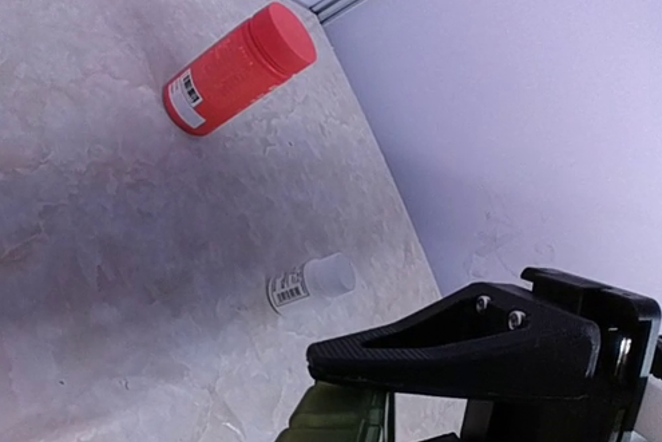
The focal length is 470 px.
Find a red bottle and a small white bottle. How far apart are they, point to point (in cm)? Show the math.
Red bottle: at (269, 47), depth ≈ 28.2 cm
Small white bottle: at (316, 281), depth ≈ 32.9 cm
Difference across the image ≈ 15.4 cm
Depth difference = 32.9 − 28.2 = 4.7 cm
Straight-line distance = √(difference across the image² + depth difference²) = √(15.4² + 4.7²) = 16.1 cm
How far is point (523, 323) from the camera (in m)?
0.120
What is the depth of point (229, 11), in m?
0.464
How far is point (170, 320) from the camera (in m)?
0.265
